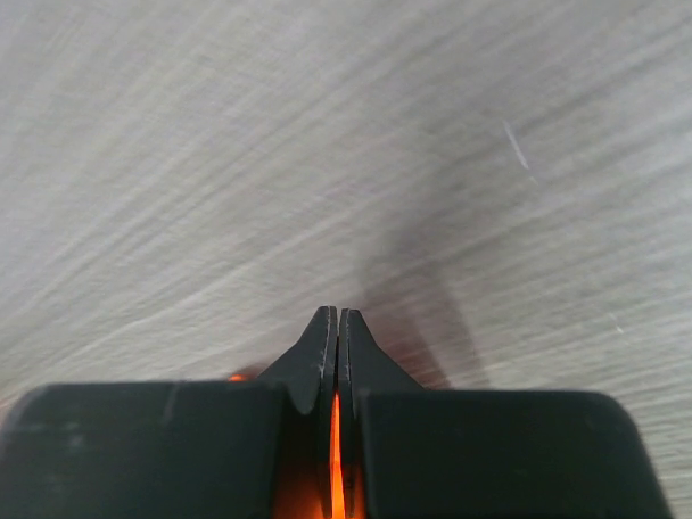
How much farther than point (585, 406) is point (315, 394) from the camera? 4.0 cm
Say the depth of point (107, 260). 24.0 cm
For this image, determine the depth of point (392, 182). 16.2 cm
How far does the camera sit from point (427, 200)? 15.8 cm
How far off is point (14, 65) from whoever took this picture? 23.6 cm
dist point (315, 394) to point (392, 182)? 10.4 cm
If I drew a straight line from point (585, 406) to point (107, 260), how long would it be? 25.4 cm
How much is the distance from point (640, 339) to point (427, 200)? 8.2 cm
